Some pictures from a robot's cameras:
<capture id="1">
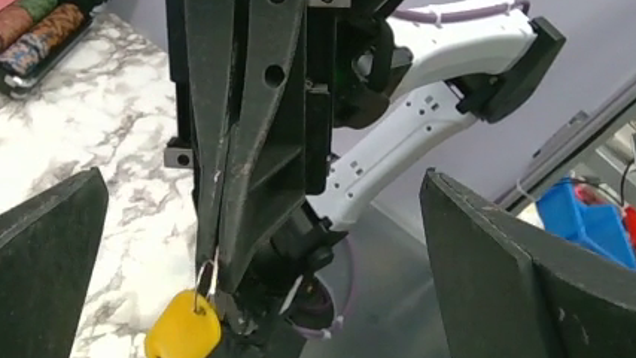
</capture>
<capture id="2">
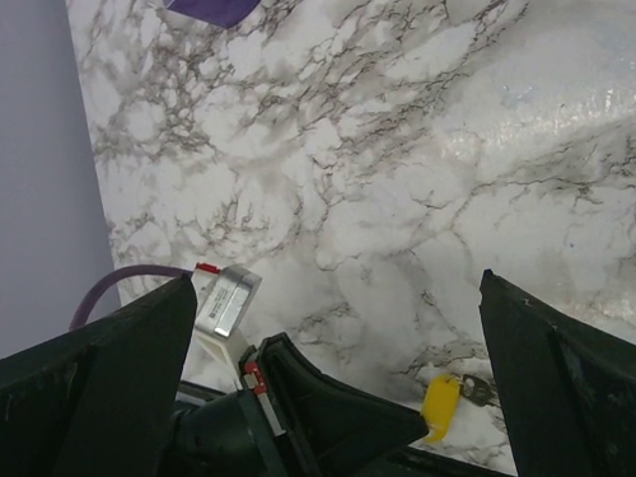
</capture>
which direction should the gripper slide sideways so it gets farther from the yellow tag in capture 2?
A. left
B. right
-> A
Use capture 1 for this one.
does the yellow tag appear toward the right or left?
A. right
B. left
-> B
